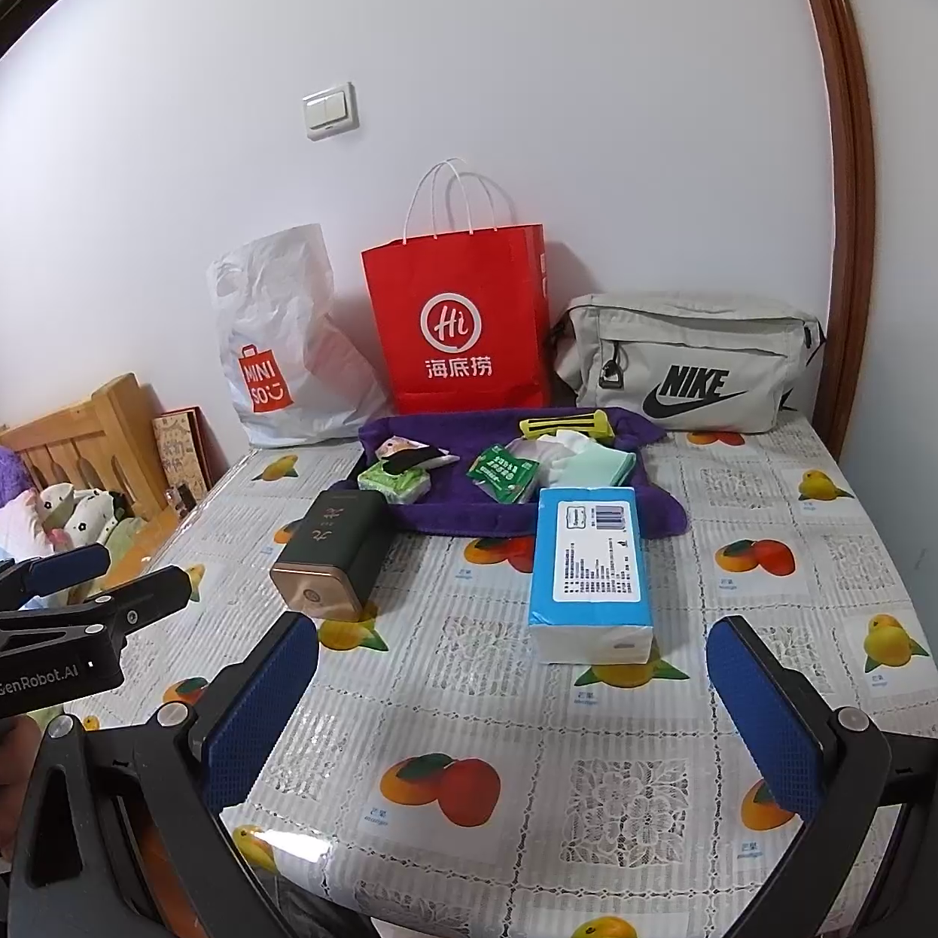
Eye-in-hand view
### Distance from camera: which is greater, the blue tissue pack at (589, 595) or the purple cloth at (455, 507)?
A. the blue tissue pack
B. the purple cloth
B. the purple cloth

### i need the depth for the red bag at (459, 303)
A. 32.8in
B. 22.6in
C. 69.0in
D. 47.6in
B. 22.6in

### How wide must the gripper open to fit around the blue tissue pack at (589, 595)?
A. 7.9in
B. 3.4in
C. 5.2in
B. 3.4in

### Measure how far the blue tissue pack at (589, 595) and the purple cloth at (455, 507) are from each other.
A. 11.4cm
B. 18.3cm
B. 18.3cm

